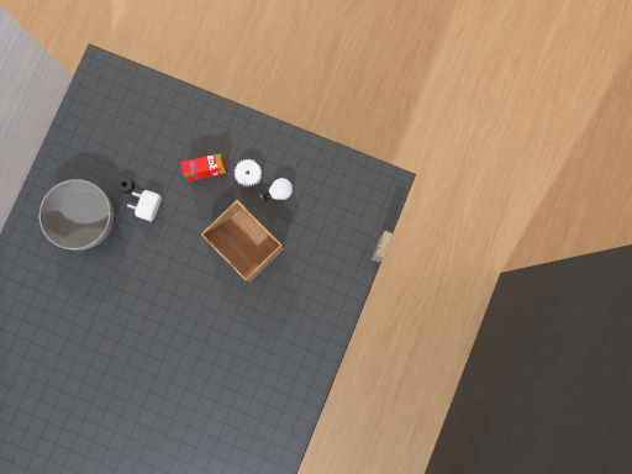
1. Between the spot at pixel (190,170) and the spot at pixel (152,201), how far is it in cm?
7.4 cm.
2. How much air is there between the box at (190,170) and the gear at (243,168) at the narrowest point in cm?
1.4 cm.
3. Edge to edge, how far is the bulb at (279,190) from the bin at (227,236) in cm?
2.7 cm.
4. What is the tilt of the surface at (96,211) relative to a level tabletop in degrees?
0°.
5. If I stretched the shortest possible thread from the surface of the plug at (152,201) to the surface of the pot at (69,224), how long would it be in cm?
2.0 cm.
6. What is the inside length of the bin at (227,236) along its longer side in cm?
8.7 cm.
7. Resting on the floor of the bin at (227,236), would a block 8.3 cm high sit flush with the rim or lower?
No.
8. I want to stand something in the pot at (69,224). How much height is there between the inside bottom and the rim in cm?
4.2 cm.
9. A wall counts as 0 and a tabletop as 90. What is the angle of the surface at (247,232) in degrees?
90°.
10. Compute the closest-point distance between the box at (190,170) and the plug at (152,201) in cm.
4.6 cm.
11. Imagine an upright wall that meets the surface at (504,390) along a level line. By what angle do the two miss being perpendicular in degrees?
90°.
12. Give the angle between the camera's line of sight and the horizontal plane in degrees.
84°.
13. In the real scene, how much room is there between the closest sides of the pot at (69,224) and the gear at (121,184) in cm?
2.0 cm.
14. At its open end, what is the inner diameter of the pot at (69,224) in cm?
9.6 cm.
